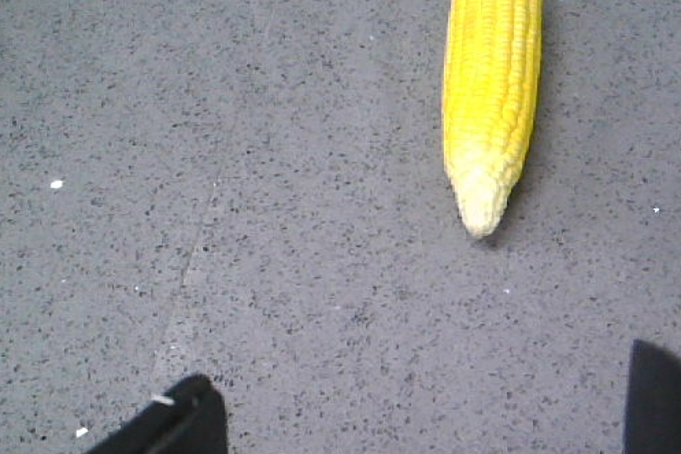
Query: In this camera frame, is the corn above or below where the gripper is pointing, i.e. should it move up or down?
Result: up
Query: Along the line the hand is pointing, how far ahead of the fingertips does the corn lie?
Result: 24.8 cm
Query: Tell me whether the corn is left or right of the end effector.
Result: right
